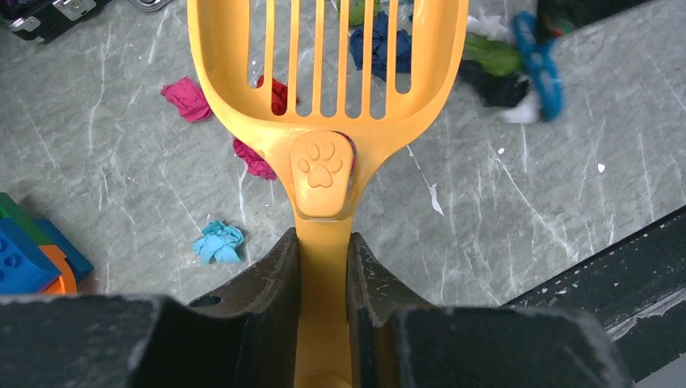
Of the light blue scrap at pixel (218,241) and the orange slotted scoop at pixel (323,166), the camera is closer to the orange slotted scoop.
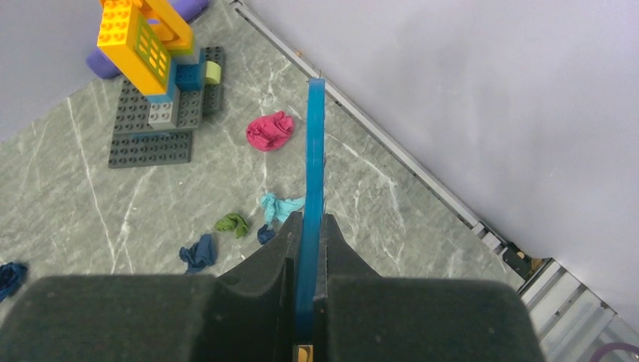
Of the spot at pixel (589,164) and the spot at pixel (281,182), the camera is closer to the spot at pixel (589,164).
